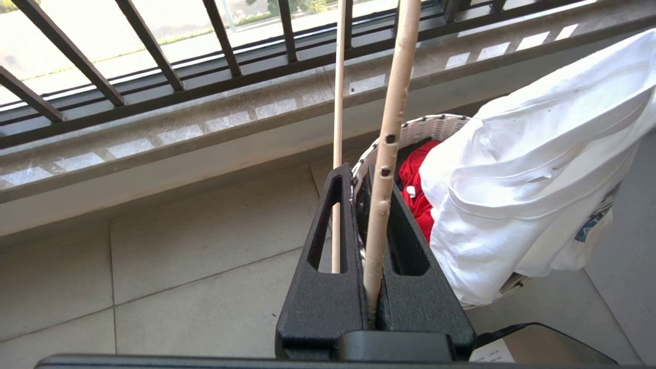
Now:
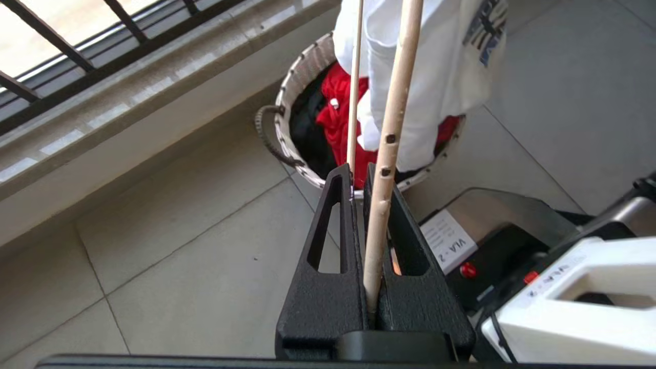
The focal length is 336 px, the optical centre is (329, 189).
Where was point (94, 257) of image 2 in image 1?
[116, 262]
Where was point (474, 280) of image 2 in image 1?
out of view
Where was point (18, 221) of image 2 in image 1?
[62, 208]
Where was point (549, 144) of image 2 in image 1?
[619, 282]
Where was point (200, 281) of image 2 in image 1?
[211, 320]
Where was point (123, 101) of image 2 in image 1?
[198, 126]
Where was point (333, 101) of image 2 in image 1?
[410, 189]
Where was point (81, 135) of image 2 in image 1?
[150, 148]
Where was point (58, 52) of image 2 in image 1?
[155, 65]
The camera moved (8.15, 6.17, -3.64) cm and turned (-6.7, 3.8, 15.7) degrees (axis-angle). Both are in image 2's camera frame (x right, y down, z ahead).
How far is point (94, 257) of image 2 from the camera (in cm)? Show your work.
In image 1: (116, 262)
Lens distortion: small
With the camera's turn undone = (116, 262) rotated by (6.7, -3.8, -15.7) degrees = (114, 283)
Shift in y = 283 - 257 = 26 px
Pixels from centre = 283 - 189 = 94 px
Depth = (focal length · move down - pixels from centre · move ahead) / shift = (336 · 6.17 - 94 · (-3.64)) / 26 = (2073.12 - (-342.16)) / 26 = 2415.28 / 26 = 92.9 cm
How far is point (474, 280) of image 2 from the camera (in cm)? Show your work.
In image 1: out of view, so can't triangulate
Depth ≈ 62.5 cm
